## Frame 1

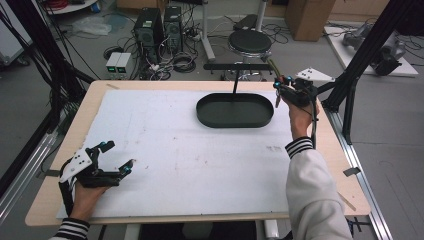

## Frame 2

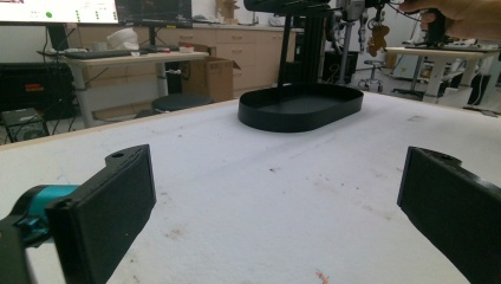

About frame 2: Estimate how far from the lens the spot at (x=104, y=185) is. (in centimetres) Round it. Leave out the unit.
6

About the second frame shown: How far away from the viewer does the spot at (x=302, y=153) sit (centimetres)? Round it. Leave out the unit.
32

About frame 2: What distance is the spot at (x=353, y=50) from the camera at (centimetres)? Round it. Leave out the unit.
418

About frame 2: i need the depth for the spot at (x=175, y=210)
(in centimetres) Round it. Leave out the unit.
22

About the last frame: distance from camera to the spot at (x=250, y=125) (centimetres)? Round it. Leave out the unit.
41

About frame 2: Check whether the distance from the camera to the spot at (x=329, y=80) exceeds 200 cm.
Yes

